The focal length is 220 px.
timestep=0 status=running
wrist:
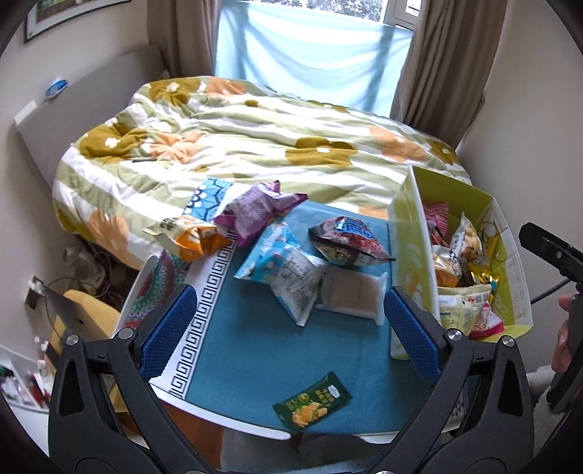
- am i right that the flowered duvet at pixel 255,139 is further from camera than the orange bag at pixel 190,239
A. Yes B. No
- A. Yes
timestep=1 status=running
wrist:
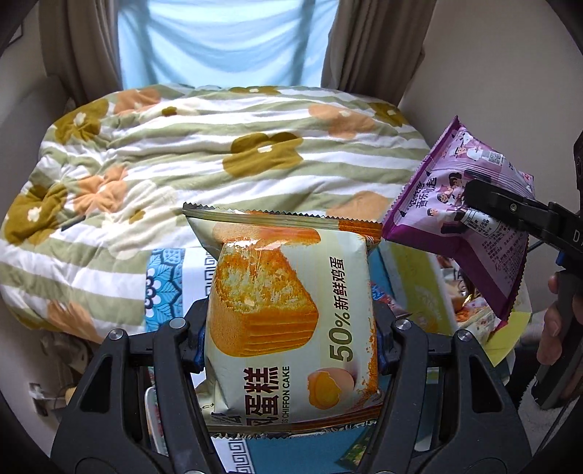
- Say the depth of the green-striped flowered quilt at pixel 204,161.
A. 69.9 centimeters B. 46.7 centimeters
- A. 69.9 centimeters
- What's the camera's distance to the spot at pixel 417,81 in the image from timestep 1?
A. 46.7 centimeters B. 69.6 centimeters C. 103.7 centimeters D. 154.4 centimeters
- C. 103.7 centimeters
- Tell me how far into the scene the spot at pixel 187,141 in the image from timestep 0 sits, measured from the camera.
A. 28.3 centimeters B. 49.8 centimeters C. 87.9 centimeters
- C. 87.9 centimeters
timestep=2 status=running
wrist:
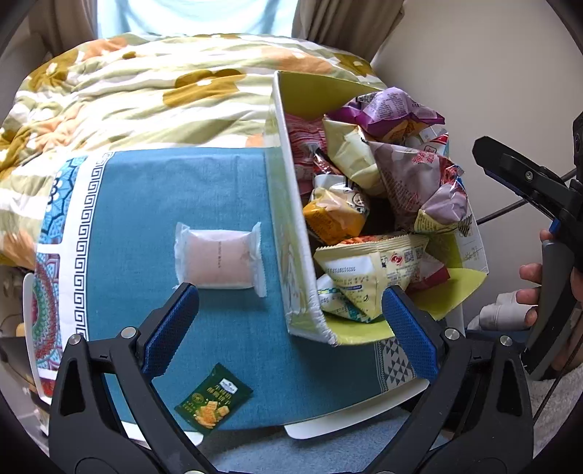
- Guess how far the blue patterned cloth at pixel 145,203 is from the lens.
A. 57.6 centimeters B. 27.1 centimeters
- B. 27.1 centimeters
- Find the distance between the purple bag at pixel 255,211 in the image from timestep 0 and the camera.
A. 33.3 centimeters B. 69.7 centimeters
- A. 33.3 centimeters
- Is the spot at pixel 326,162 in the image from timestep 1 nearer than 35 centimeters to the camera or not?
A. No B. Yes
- A. No
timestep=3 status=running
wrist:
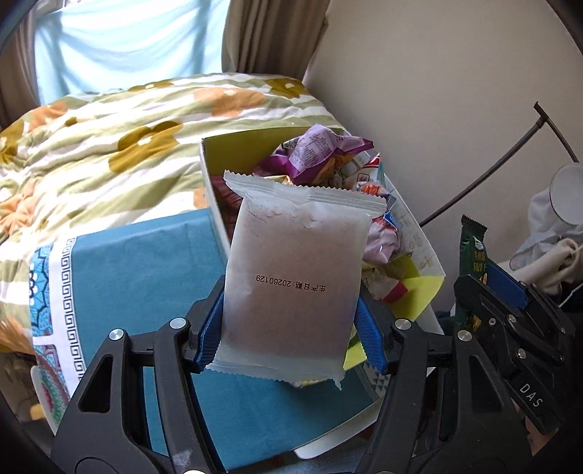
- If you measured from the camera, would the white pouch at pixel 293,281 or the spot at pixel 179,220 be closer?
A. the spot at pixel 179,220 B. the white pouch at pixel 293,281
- B. the white pouch at pixel 293,281
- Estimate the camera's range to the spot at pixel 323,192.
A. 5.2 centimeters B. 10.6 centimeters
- B. 10.6 centimeters
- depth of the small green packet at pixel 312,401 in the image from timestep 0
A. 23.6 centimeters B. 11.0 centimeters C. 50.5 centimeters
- A. 23.6 centimeters
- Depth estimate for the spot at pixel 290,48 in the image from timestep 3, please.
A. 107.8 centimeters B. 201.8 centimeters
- A. 107.8 centimeters
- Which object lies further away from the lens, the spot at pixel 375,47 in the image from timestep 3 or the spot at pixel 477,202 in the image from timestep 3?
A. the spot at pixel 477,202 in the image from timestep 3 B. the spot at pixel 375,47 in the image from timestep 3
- B. the spot at pixel 375,47 in the image from timestep 3
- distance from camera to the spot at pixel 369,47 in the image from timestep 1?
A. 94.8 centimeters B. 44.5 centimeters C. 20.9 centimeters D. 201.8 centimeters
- A. 94.8 centimeters
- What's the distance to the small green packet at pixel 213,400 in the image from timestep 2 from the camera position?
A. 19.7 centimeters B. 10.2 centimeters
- A. 19.7 centimeters
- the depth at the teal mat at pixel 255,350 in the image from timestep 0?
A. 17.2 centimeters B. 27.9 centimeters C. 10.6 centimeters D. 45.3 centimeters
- B. 27.9 centimeters
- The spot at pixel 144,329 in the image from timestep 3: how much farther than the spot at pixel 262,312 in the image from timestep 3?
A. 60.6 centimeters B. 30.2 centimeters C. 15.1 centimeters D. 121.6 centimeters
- C. 15.1 centimeters
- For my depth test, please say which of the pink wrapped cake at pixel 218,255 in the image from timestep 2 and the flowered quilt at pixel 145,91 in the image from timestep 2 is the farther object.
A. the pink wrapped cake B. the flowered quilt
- B. the flowered quilt
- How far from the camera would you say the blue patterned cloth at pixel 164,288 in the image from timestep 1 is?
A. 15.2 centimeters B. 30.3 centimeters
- B. 30.3 centimeters
